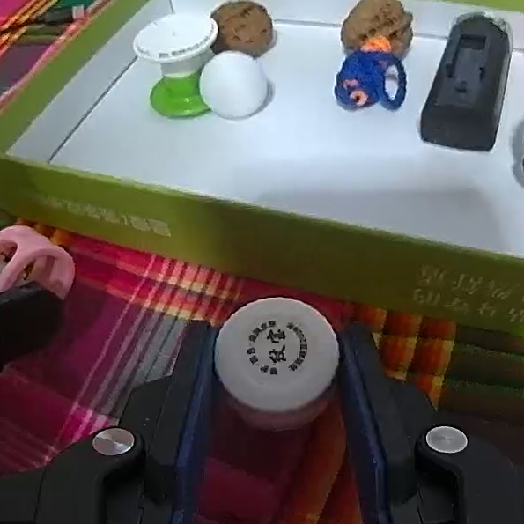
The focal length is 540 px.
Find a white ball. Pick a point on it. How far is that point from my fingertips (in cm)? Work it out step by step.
Where the fingertips would meet: at (276, 350), depth ≈ 12.9 cm
White ball: at (234, 84), depth ≈ 19.8 cm
Forward = object depth - fingertip depth = 19.8 - 12.9 = 6.9 cm
Right of the fingertips ≈ -1.5 cm
Down from the fingertips ≈ -8.0 cm
Straight-line distance = sqrt(forward^2 + right^2 + down^2) = sqrt(6.9^2 + (-1.5)^2 + (-8.0)^2) = 10.7 cm
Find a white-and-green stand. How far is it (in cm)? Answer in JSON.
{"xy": [175, 67], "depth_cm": 20.1}
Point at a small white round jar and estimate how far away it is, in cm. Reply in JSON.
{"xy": [274, 347], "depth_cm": 11.0}
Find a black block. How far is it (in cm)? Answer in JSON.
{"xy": [470, 92], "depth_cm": 17.7}
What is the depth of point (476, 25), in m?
0.198
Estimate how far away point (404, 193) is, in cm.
17.5
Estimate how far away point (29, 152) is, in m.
0.194
